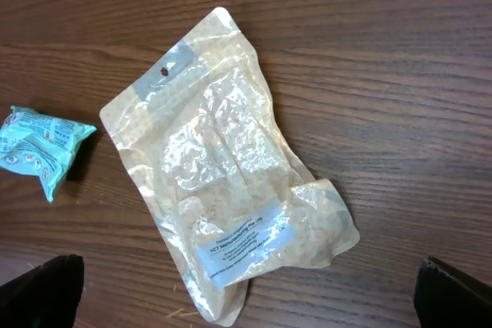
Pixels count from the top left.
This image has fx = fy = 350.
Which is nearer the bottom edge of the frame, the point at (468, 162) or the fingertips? the fingertips
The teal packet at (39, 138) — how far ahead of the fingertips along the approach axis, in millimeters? roughly 253 millimeters
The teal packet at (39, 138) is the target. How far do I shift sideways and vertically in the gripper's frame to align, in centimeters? 21.4 centimeters left / 6.7 centimeters down
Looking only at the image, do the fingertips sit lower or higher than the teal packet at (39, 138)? lower
